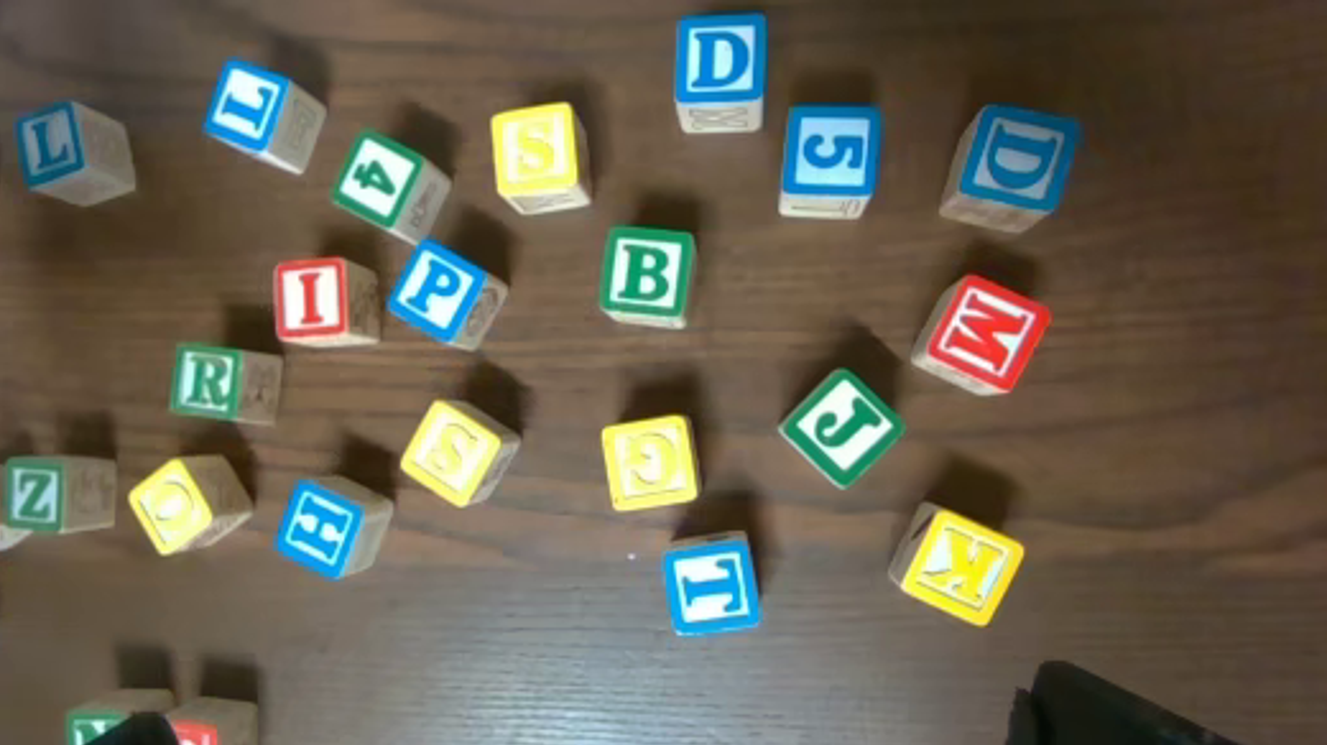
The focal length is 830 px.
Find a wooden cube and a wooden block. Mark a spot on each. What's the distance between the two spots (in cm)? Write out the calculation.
Wooden cube: at (190, 498), depth ≈ 32.9 cm
Wooden block: at (70, 139), depth ≈ 33.6 cm
Difference in the image plane ≈ 15.6 cm
Depth difference = 33.6 − 32.9 = 0.7 cm
Straight-line distance = √(difference in the image plane² + depth difference²) = √(15.6² + 0.7²) = 15.6 cm
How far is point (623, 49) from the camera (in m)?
0.319
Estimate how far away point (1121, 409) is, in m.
0.286
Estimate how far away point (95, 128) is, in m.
0.346
